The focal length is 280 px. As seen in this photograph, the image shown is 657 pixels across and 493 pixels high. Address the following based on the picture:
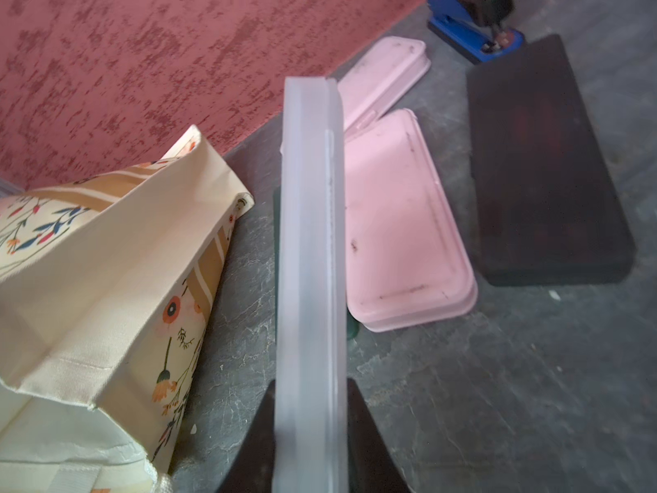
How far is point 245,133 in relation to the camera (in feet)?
1.894

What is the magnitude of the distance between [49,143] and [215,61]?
41.8cm

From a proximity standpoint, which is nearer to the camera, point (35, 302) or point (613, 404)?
point (613, 404)

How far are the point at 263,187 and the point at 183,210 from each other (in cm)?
13.0

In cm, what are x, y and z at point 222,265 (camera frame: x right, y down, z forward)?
(-14.3, 2.3, 36.0)

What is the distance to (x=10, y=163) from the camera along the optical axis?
561mm

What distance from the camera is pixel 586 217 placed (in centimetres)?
16.7

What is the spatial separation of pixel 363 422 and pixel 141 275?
260 millimetres

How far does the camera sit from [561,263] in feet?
0.536

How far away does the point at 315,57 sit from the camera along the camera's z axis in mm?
482

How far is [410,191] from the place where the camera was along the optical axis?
0.233 m

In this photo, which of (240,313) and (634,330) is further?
(240,313)

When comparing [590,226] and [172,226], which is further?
[172,226]

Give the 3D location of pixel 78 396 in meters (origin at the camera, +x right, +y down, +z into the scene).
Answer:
(-0.169, 0.094, 0.174)

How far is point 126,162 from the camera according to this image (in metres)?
0.595

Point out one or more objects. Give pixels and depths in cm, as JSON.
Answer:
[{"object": "translucent white pencil case", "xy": [312, 234], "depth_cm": 7.8}, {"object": "pink case", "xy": [398, 221], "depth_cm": 22.6}]

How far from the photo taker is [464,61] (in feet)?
1.029

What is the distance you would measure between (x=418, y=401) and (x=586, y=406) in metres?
0.083
